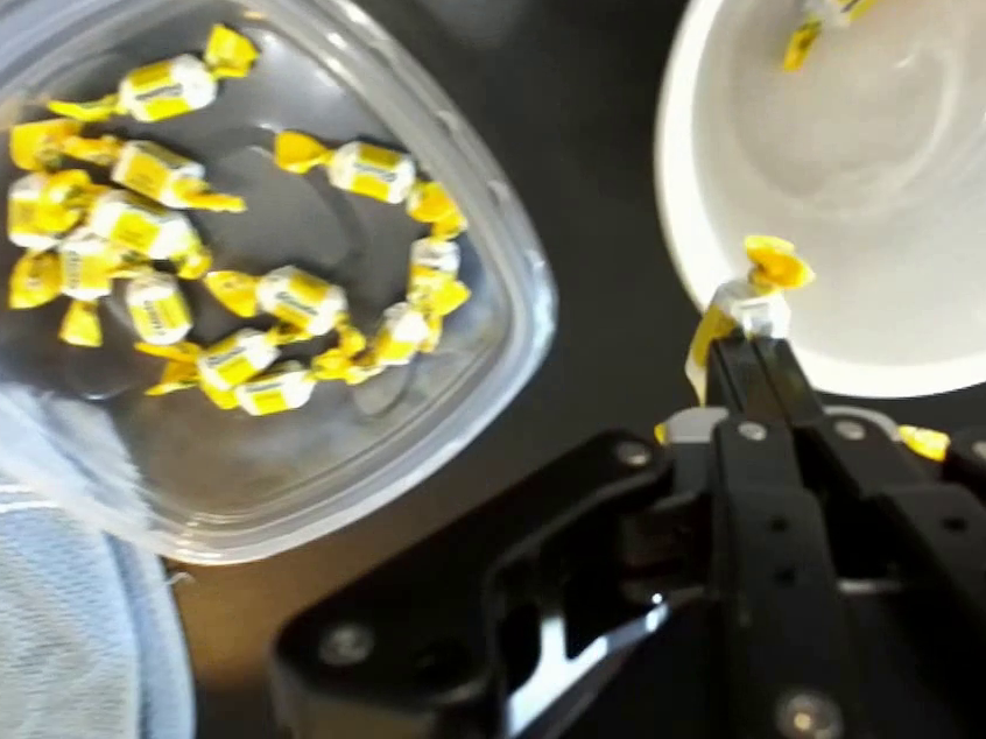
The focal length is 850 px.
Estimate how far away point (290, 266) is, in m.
0.295
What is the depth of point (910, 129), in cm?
29.3
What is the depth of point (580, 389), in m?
0.340
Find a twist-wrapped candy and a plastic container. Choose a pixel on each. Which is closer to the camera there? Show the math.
Twist-wrapped candy: pixel (170, 88), depth ≈ 25.8 cm
Plastic container: pixel (211, 484), depth ≈ 33.1 cm
Comparison: 25.8 < 33.1
Closer: twist-wrapped candy
